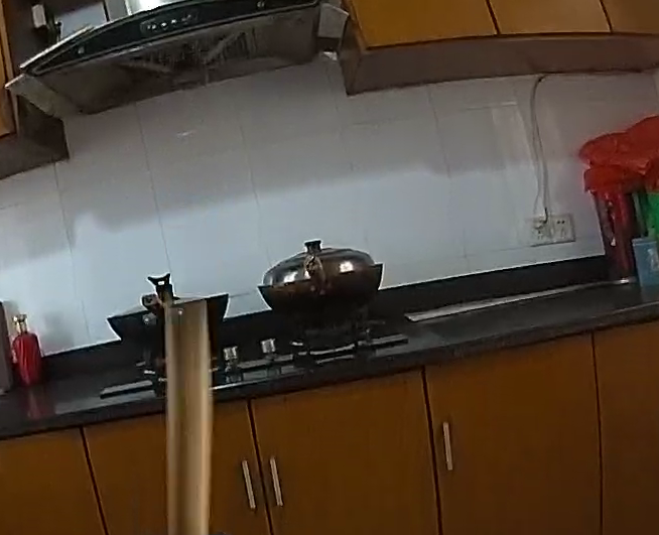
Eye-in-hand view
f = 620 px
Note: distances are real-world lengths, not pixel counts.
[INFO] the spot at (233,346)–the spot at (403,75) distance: 93 centimeters
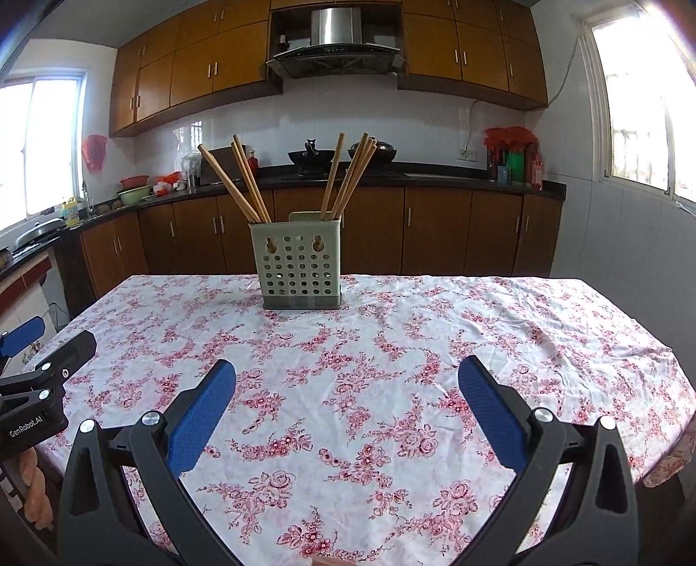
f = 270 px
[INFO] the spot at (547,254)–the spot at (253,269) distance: 205 centimeters
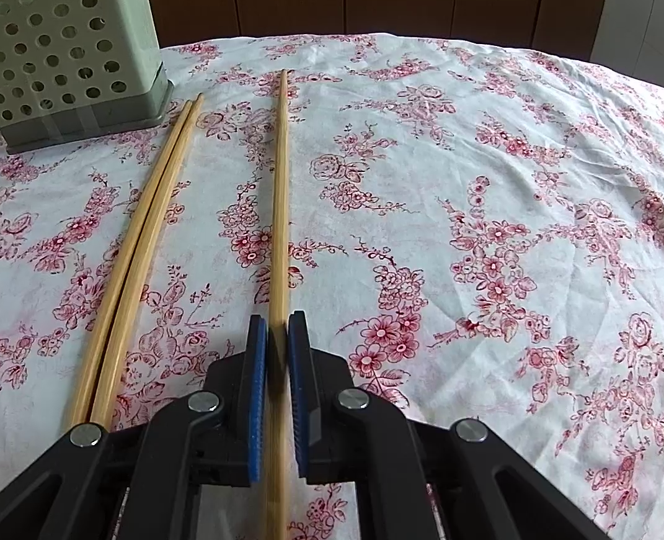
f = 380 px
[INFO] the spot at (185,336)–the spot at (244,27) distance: 134 centimeters
